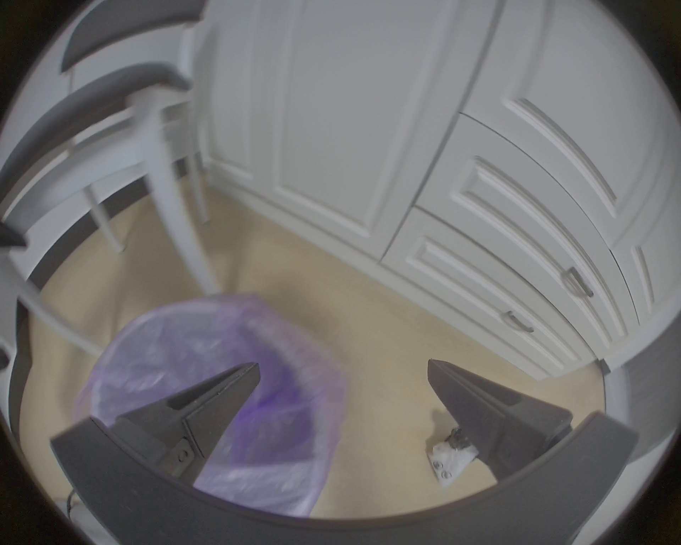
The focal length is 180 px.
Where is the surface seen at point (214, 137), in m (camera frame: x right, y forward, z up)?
(-0.421, 0.449, 0.454)

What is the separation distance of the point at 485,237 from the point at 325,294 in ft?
1.263

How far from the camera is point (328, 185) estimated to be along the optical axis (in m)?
0.400

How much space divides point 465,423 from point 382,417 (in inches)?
14.18

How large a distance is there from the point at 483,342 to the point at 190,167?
998 millimetres

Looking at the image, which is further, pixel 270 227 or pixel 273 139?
pixel 270 227

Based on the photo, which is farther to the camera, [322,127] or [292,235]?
[292,235]

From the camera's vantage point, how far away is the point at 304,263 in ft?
1.706

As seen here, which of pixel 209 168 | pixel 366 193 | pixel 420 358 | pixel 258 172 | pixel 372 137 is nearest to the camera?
pixel 372 137

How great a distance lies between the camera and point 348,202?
0.405 m

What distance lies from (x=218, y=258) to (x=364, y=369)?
48.2 cm

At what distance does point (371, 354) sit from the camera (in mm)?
404

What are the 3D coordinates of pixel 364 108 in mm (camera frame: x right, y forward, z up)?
(42, 255, 289)

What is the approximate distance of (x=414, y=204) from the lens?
0.334m

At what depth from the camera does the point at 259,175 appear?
477 millimetres

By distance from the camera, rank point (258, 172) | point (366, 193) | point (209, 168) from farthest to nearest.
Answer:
point (209, 168)
point (258, 172)
point (366, 193)

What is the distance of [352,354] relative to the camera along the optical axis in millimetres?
394

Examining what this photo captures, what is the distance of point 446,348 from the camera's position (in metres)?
0.450

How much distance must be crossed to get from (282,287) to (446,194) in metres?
0.418

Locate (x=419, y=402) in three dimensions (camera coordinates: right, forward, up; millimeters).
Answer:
(183, 352, -299)

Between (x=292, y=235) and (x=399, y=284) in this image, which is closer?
(x=399, y=284)

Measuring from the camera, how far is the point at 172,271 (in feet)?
1.308

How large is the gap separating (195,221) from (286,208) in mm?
345
